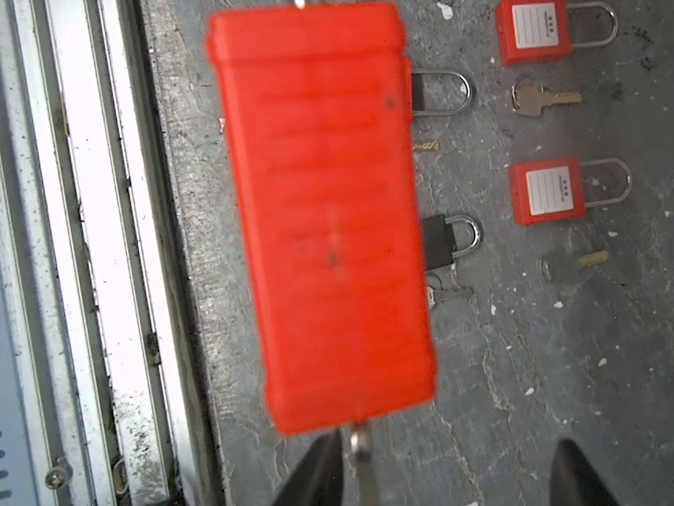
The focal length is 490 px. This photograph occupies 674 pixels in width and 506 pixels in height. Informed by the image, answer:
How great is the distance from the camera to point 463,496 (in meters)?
0.349

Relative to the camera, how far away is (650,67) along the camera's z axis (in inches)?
12.24

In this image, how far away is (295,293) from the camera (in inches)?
2.39

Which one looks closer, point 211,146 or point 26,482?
point 211,146

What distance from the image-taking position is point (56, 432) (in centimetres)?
35.8

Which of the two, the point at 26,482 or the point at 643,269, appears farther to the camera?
the point at 26,482

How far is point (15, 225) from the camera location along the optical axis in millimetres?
348

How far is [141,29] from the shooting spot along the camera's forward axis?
33.6 cm

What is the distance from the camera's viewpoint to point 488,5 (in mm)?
315

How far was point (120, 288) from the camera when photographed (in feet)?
1.146

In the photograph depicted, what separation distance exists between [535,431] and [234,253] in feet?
0.762

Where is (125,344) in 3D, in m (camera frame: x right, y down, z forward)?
(-0.124, 0.049, 0.352)

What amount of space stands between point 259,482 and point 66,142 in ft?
0.767

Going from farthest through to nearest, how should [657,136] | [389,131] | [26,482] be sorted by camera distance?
[26,482]
[657,136]
[389,131]

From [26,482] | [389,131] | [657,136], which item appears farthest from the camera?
[26,482]

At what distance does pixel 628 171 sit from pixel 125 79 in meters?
0.340

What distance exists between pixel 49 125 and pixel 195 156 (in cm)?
8.6

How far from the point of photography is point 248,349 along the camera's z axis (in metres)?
0.348

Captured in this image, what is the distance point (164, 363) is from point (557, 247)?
264 millimetres

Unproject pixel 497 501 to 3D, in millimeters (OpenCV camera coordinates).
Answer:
(112, 157, 348)

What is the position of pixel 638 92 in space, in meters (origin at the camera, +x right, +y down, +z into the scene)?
(0.217, -0.107, 0.313)

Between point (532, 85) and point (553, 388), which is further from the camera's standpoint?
point (553, 388)

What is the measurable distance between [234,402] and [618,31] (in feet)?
1.159
